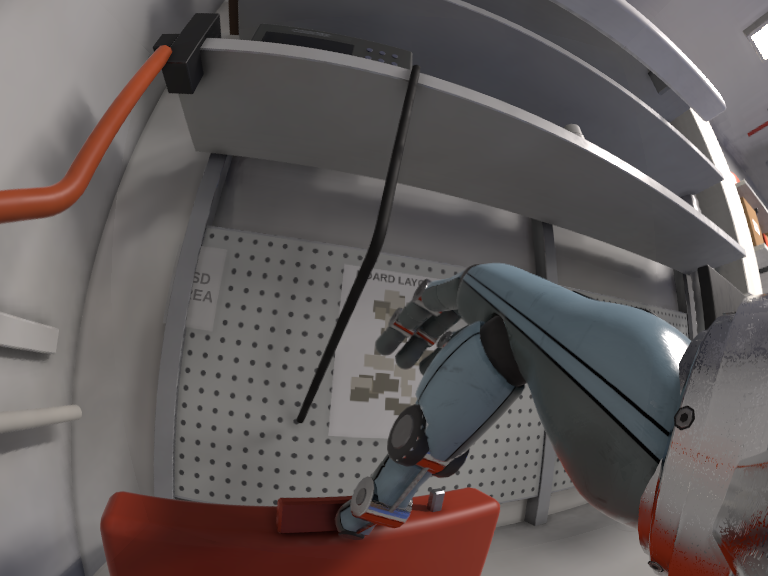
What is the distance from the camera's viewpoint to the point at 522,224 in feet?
2.56

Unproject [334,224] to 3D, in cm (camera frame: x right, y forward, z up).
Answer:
(-9.5, 65.1, 12.1)

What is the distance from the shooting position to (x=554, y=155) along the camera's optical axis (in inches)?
20.07

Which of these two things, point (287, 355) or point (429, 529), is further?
point (287, 355)

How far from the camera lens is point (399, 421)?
4.87 inches

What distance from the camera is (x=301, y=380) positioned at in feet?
1.74

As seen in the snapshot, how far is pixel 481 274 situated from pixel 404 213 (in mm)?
583

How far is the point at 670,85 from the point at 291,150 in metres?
1.12

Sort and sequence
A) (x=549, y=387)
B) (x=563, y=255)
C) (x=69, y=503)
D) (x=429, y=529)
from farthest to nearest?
(x=563, y=255)
(x=69, y=503)
(x=429, y=529)
(x=549, y=387)

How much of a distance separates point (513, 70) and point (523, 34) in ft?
0.35

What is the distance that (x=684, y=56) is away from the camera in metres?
0.57

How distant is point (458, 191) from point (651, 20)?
6.673 ft

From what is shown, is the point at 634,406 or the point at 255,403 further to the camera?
the point at 255,403

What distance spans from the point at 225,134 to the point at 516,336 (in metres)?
0.60

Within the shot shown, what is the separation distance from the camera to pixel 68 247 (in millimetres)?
409

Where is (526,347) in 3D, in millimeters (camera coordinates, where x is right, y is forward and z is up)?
(38, 85, -16)

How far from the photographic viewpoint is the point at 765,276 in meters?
1.12

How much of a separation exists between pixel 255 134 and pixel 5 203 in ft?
1.46

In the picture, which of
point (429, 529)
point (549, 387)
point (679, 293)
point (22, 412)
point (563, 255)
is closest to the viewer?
point (549, 387)

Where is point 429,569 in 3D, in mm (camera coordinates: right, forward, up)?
(26, 153, -162)

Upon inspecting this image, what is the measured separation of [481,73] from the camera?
0.67 metres

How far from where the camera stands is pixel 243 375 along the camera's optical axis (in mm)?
508
